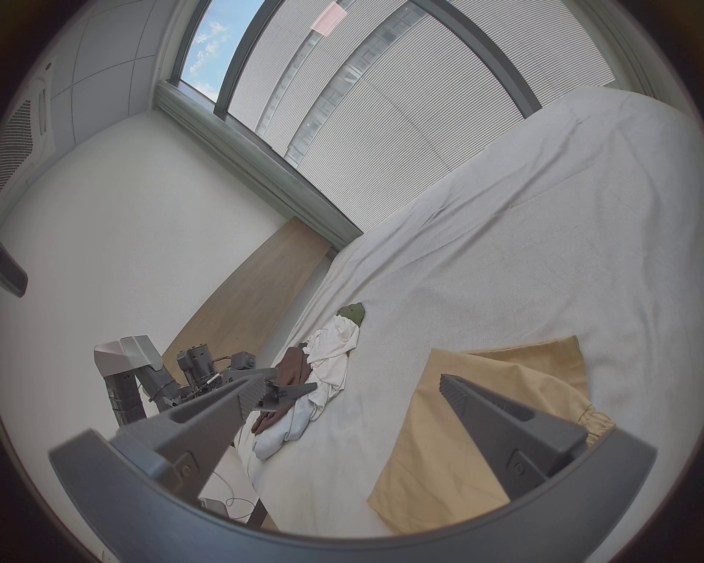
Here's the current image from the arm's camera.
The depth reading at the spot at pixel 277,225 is 53.9 inches.
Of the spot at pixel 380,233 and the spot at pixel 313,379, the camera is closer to the spot at pixel 313,379.
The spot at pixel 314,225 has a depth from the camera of 56.6 inches.
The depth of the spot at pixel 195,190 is 40.2 inches.
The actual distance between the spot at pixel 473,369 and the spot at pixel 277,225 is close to 58.1 inches.
